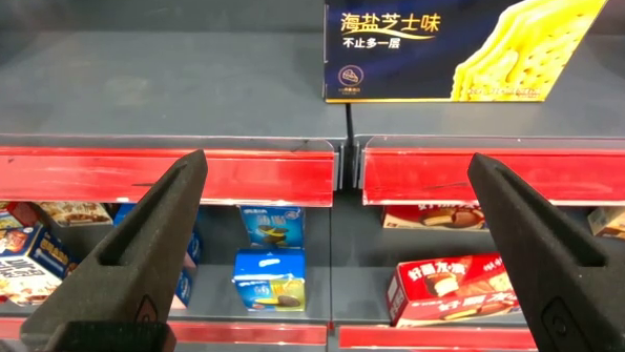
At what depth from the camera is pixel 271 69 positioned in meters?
0.277

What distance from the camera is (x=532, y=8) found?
193 mm

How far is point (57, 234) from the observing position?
0.635 metres

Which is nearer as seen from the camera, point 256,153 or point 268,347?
point 256,153

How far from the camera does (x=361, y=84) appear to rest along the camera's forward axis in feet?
0.771

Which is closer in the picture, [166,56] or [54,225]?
[166,56]

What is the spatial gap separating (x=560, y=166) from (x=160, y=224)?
239 mm

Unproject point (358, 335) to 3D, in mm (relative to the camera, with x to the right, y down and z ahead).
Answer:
(73, 252, 541)

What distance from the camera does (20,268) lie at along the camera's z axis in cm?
48.2

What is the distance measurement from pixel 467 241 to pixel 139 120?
56.2 centimetres

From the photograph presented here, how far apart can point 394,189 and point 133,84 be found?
0.706 feet

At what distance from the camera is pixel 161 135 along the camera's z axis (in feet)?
0.771

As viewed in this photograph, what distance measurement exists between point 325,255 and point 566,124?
1.444 ft

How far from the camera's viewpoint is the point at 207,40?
306 millimetres

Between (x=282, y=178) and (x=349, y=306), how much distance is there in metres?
0.393

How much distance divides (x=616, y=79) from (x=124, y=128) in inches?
14.42

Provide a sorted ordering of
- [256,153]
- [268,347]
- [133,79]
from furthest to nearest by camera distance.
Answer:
[268,347], [133,79], [256,153]

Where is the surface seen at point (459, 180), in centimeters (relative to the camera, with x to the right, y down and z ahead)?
(9.8, 0.3, 22.8)

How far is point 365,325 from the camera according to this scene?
53.9 centimetres

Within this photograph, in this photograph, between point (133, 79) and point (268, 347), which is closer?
point (133, 79)

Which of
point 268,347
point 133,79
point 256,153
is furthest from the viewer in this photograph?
point 268,347

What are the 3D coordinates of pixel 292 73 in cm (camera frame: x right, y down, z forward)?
(-1.6, -8.3, 27.4)

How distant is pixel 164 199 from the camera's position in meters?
0.095
